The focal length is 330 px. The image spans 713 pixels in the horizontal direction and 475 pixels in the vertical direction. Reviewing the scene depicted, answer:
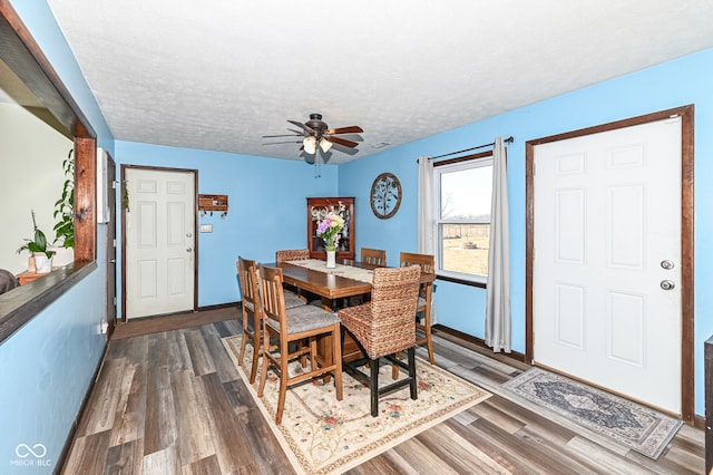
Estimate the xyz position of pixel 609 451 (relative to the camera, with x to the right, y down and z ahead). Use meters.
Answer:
(1.48, 1.25, 1.94)

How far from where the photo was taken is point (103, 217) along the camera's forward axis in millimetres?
2867

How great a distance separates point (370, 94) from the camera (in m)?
2.87

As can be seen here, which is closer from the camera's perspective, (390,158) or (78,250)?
(78,250)

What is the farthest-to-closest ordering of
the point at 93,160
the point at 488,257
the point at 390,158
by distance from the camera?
the point at 390,158 > the point at 488,257 > the point at 93,160

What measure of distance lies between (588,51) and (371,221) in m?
3.51

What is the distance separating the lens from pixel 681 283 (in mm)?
2268

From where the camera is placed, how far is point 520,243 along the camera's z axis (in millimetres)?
3225

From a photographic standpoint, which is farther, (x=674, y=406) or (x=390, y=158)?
(x=390, y=158)

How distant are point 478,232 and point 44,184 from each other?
15.7 feet

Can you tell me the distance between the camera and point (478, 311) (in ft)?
12.0

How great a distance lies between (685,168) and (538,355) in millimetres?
1851

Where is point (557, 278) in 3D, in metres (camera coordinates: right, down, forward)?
(1.80, 0.36, 2.98)

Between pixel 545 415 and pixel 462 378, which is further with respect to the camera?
pixel 462 378

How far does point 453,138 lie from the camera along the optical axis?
3.90 metres

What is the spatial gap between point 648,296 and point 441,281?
200cm

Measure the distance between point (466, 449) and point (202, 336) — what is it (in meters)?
3.13

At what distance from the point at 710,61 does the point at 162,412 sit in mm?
4359

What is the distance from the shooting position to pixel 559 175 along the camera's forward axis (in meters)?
2.93

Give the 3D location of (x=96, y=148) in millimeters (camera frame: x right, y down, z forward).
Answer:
(-2148, -731, 2740)

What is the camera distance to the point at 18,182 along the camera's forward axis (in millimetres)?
3457

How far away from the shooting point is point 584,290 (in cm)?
280

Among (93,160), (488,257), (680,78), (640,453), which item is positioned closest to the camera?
(640,453)
